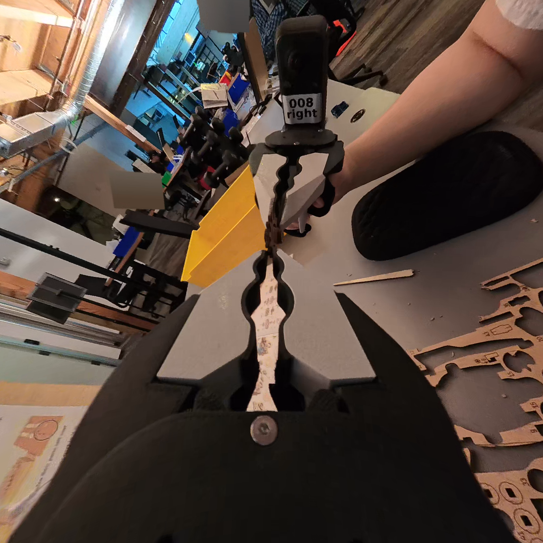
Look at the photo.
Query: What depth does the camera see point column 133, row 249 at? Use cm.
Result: 214.3 centimeters.
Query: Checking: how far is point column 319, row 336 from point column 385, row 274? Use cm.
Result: 24.3 centimeters.
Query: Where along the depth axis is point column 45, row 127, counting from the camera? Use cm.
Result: 391.7 centimeters.
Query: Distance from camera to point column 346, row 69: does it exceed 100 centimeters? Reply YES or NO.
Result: YES.
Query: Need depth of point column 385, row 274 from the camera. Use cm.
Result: 28.4 centimeters.
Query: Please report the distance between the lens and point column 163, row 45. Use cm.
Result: 478.7 centimeters.
